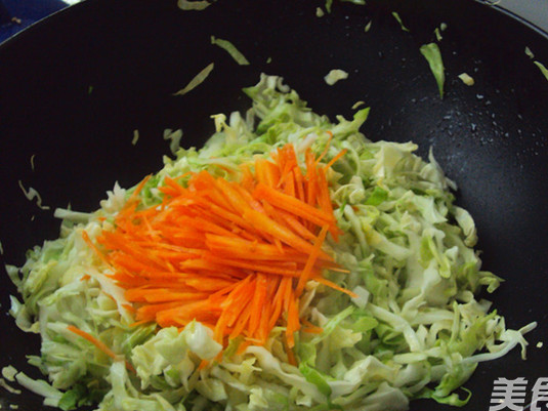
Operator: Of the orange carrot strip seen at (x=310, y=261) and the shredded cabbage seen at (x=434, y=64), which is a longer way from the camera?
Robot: The shredded cabbage.
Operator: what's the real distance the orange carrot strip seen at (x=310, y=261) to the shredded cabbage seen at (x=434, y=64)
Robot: 17 cm.
